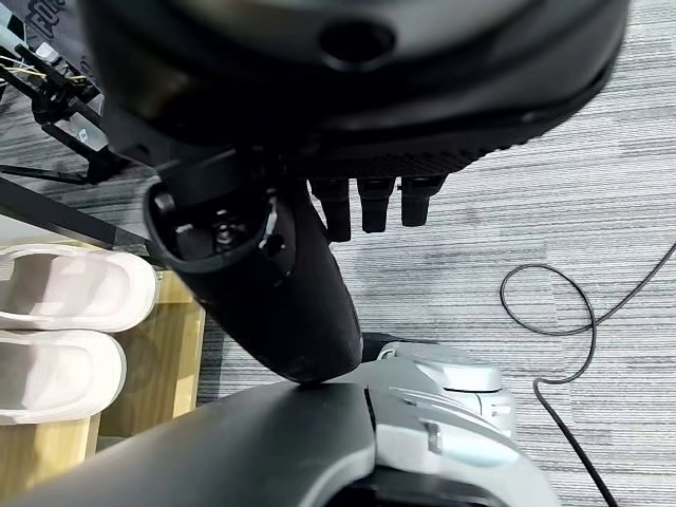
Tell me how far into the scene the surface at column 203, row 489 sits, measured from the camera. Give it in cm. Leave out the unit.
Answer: 6.1
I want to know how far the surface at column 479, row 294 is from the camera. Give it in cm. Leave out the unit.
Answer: 53.2
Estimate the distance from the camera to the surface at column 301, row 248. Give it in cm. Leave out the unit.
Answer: 7.3
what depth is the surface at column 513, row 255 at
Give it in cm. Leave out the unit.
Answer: 53.4
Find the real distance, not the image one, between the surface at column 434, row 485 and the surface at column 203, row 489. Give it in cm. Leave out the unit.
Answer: 5.1
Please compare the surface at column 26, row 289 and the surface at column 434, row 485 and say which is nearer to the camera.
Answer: surface at column 434, row 485
